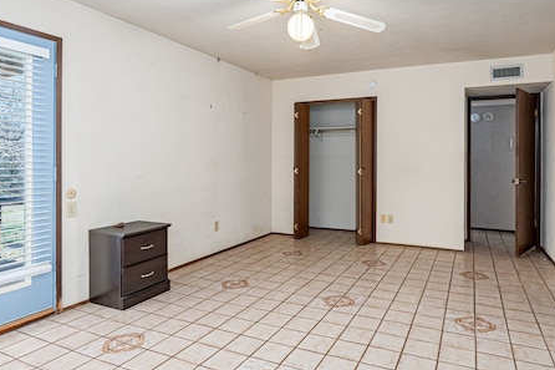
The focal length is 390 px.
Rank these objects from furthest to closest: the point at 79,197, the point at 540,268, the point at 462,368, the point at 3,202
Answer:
the point at 540,268, the point at 79,197, the point at 3,202, the point at 462,368

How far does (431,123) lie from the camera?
16.7ft

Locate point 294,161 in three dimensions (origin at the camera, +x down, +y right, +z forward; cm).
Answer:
(-36, 27, 596)

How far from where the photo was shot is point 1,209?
9.13ft

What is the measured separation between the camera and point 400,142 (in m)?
5.30

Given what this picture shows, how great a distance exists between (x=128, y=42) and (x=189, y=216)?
6.21 feet

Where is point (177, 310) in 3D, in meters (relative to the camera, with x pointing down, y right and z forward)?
(0.99, -0.78, 3.15)

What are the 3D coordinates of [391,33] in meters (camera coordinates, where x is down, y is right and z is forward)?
(-1.51, 1.14, 3.81)

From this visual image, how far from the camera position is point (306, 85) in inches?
232

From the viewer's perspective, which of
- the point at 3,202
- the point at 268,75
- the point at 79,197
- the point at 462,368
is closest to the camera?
the point at 462,368

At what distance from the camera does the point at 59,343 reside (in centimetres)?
265

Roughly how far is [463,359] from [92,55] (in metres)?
3.57

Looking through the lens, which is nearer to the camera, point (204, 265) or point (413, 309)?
point (413, 309)

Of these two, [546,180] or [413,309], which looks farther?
[546,180]

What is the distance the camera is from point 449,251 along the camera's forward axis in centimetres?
501

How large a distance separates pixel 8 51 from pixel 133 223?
1632 mm

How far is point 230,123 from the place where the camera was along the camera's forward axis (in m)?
5.17

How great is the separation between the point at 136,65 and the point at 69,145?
1047 mm

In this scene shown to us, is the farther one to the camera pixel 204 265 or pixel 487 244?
pixel 487 244

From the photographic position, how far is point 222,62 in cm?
496

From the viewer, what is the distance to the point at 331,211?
6.66 m

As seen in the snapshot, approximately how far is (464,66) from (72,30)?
14.3ft

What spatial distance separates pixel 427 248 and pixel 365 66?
259cm
